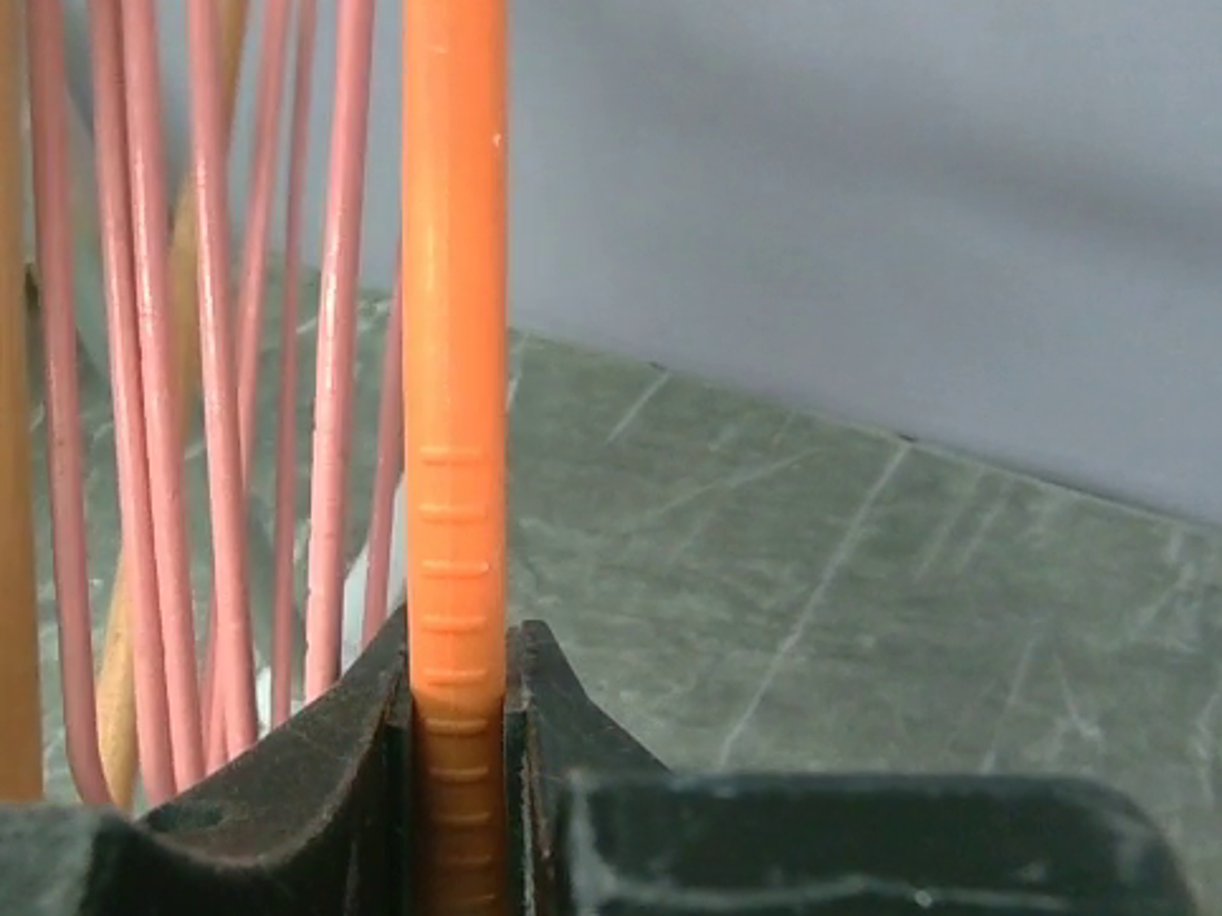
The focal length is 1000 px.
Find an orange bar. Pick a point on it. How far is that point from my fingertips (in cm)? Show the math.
Where the fingertips would meet: pixel (496, 624), depth ≈ 14.9 cm
Orange bar: pixel (456, 11), depth ≈ 10.3 cm
Ahead = object depth - fingertip depth = 10.3 - 14.9 = -4.6 cm
Right of the fingertips ≈ -0.3 cm
Down from the fingertips ≈ -6.9 cm
Total distance = √(ahead² + right² + down²) = √((-4.6)² + (-0.3)² + (-6.9)²) = 8.3 cm
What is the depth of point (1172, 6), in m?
0.357
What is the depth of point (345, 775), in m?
0.083
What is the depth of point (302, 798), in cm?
7.9
